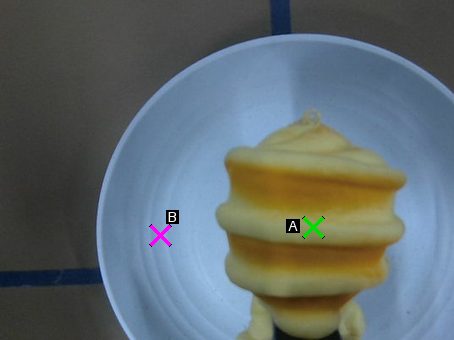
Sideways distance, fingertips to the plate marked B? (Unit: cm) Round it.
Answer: 7 centimeters to the left
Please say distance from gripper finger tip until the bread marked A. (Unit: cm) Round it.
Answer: 6 centimeters
